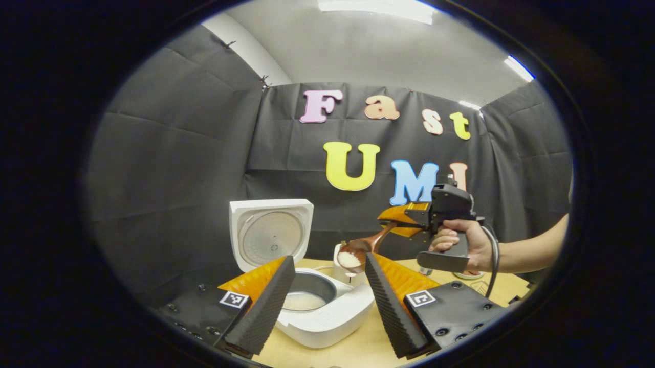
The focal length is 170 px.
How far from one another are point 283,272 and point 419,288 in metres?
0.106

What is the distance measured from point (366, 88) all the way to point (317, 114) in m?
0.484

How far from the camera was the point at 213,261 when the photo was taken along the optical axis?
66.3cm

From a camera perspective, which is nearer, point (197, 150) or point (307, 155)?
point (197, 150)

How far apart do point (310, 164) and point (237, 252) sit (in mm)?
770

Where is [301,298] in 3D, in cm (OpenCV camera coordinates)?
(-9.2, 44.5, 43.5)

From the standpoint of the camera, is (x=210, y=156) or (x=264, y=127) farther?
(x=264, y=127)

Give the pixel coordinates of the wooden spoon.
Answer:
(358, 253)

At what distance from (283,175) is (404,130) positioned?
0.903m

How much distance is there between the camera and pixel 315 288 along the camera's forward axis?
459mm

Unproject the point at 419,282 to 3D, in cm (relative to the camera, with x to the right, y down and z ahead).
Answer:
(6.4, 7.7, 8.2)

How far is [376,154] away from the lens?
1002 mm

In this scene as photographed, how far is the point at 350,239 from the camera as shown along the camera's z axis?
979 mm

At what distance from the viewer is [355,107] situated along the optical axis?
1042 millimetres

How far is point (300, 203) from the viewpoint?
0.479 metres

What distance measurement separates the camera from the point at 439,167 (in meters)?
0.966

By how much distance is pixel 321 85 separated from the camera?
3.552 ft

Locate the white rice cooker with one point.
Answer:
(327, 317)

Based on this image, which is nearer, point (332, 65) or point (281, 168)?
point (281, 168)
